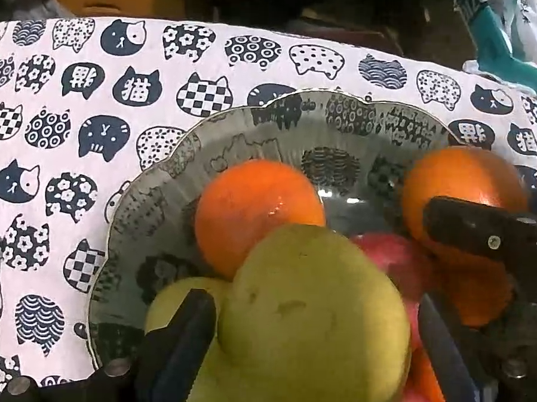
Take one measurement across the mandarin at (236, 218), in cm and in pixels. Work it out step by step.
Physical size ≈ 6.4 cm
Endpoints: (196, 242), (307, 178)
Apparent size = √((307 - 196)² + (242 - 178)²) = 128 px
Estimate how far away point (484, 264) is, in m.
0.165
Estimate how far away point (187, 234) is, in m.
0.211
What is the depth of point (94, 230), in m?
0.202
